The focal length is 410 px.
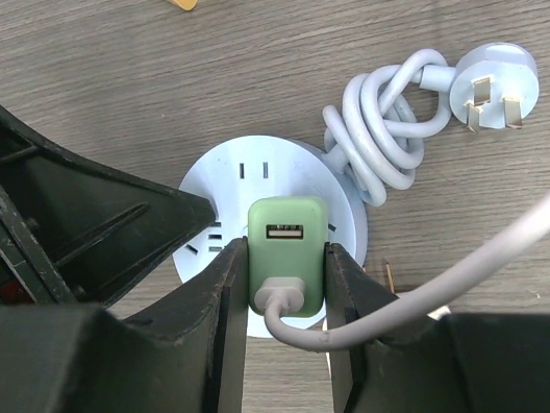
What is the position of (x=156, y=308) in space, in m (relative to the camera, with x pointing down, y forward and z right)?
(0.022, 0.089, -0.025)

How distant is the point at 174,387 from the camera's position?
0.206ft

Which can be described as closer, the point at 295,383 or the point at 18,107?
the point at 295,383

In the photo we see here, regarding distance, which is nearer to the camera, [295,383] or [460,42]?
[460,42]

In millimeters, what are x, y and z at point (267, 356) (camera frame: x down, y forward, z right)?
(85, 233, -4)

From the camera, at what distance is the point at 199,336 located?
7.6 centimetres

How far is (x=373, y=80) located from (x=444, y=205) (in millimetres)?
76

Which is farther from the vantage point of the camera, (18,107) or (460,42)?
(18,107)

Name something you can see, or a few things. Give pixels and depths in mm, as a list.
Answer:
- green plug (286,238): 136 mm

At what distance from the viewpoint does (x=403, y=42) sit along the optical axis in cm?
20.7

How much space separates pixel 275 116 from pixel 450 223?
4.33 inches

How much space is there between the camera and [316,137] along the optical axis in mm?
222

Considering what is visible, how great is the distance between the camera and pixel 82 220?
0.162 m

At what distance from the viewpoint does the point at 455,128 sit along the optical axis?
0.655 feet

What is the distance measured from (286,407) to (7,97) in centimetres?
27.5

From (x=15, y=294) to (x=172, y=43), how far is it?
0.172m

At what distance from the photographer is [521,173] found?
7.51 inches

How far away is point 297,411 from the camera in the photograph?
0.747 ft
